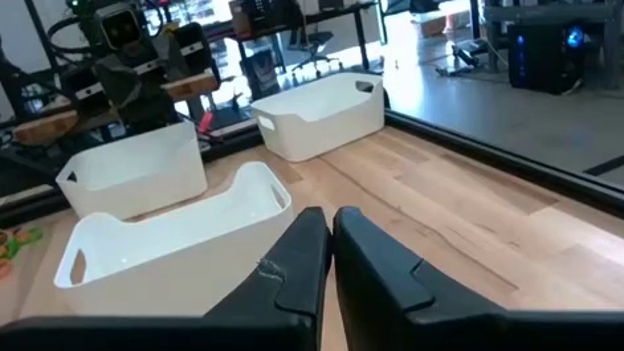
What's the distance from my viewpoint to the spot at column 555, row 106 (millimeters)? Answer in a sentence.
The spot at column 555, row 106 has a depth from the camera of 2532mm.
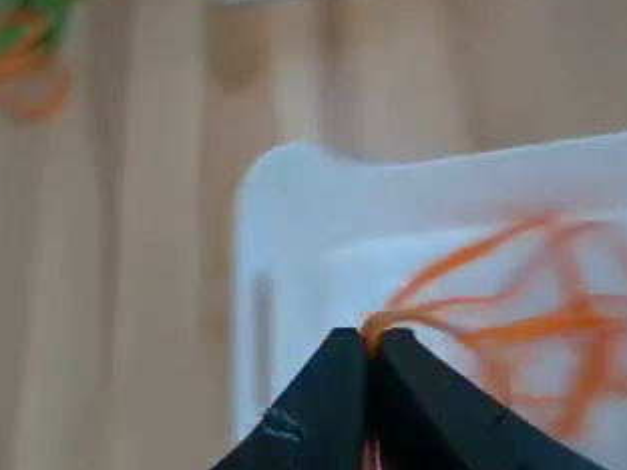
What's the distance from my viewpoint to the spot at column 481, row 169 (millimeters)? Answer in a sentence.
The spot at column 481, row 169 has a depth from the camera of 303mm.
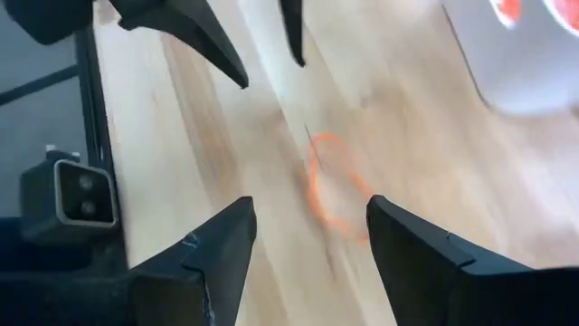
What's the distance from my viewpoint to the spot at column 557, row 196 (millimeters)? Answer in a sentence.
The spot at column 557, row 196 has a depth from the camera of 180mm.
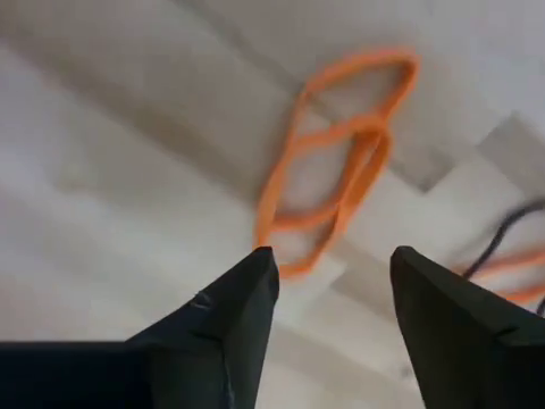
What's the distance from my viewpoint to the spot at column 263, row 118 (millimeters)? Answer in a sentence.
The spot at column 263, row 118 has a depth from the camera of 127mm.
